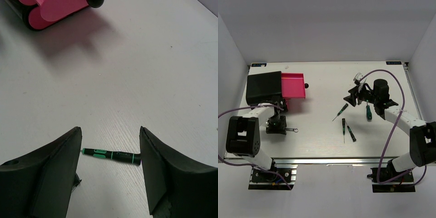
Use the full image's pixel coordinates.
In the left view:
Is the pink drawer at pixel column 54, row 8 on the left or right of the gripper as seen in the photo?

left

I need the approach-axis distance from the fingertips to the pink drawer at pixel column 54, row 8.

0.215 m

